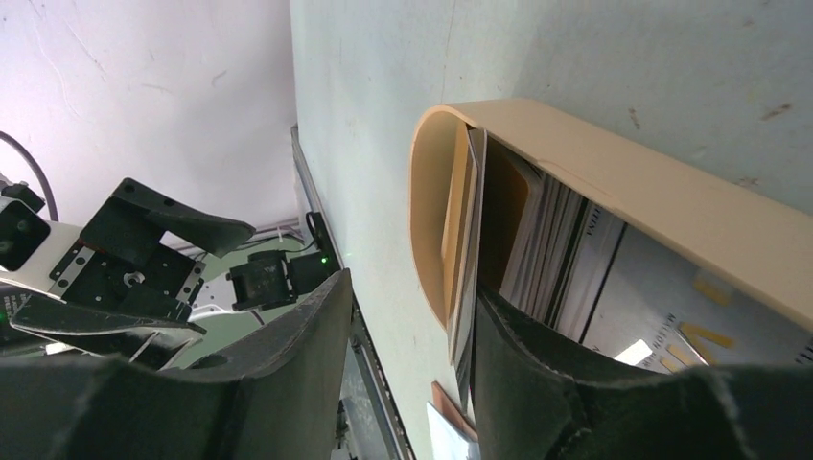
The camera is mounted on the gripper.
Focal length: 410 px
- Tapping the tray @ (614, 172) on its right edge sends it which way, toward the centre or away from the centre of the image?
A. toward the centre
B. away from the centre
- A. toward the centre
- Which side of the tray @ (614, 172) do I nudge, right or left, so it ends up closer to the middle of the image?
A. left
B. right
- B. right
